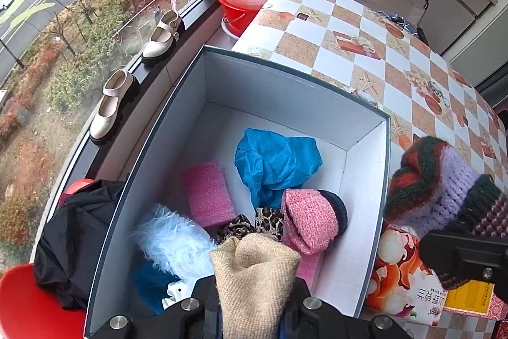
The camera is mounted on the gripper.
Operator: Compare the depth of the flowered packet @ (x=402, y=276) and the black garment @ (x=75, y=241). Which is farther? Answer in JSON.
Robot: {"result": "black garment"}
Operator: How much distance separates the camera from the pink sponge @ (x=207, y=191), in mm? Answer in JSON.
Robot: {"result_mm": 242}
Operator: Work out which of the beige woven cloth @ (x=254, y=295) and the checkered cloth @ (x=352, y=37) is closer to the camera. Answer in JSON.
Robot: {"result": "beige woven cloth"}
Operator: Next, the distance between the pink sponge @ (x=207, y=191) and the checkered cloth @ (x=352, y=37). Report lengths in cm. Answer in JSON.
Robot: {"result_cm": 40.8}
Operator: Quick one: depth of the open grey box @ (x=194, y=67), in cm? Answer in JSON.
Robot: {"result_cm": 19.5}
